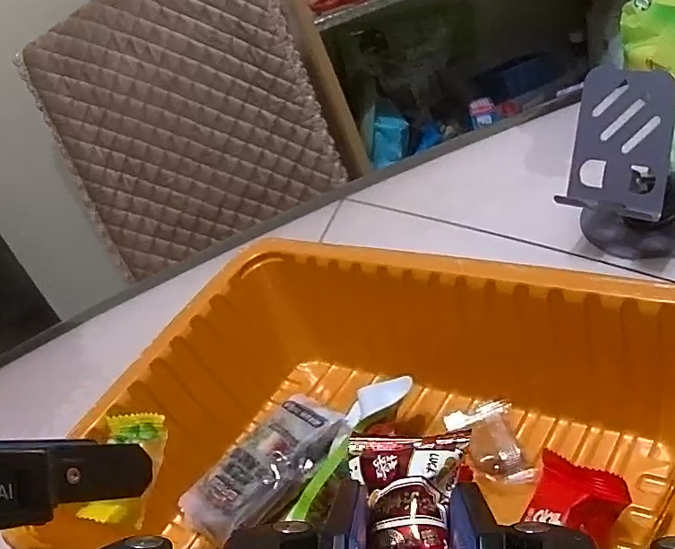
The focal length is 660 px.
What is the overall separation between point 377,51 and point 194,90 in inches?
15.45

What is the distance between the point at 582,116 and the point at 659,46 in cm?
14.9

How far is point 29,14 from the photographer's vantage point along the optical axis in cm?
114.1

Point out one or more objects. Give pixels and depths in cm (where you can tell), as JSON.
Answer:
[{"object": "orange ribbed tray", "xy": [499, 301], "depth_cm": 28.2}, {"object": "yellow packet", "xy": [134, 431]}]

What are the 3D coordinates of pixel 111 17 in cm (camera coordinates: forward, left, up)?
(98.4, 36.9, 41.6)

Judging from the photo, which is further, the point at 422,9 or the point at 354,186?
the point at 422,9

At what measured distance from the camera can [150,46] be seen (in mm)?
1009

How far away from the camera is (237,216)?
115.0 centimetres

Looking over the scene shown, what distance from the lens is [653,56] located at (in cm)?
44.3

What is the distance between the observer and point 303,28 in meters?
0.879

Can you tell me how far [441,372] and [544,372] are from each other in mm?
59

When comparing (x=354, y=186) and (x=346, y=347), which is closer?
(x=346, y=347)

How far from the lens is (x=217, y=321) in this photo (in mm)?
360

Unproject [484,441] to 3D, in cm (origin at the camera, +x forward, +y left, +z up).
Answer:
(27.7, -6.3, -7.2)

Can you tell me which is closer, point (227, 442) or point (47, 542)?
point (47, 542)

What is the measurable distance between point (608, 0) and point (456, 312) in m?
1.023

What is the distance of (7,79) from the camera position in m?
1.198

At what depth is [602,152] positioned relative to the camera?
0.349m
